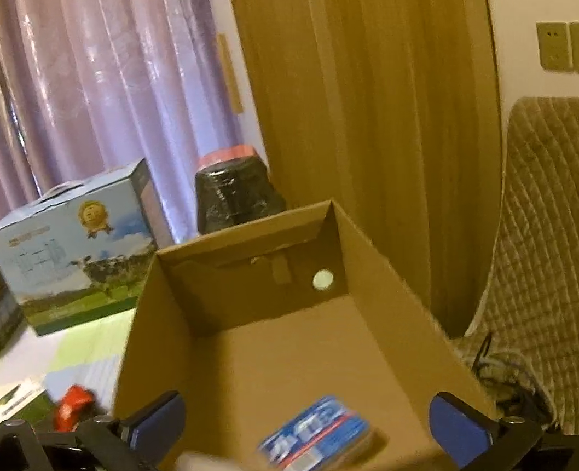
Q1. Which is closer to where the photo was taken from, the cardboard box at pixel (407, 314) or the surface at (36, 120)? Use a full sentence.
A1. Between the cardboard box at pixel (407, 314) and the surface at (36, 120), the one closer to the camera is the cardboard box at pixel (407, 314).

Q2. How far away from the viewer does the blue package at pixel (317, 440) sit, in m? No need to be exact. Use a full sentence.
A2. The blue package at pixel (317, 440) appears at a camera distance of 0.29 m.

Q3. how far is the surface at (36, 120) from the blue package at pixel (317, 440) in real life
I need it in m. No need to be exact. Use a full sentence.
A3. The Euclidean distance from the blue package at pixel (317, 440) to the surface at (36, 120) measures 1.56 m.

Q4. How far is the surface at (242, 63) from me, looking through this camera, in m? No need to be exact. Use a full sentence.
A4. The distance between the lens and the surface at (242, 63) is 0.68 m.

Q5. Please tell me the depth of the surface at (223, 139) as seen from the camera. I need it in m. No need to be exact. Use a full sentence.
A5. From where the picture was taken, the surface at (223, 139) is about 1.48 m away.

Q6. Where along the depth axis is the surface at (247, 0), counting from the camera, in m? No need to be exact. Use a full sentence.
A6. The surface at (247, 0) appears at a camera distance of 0.63 m.

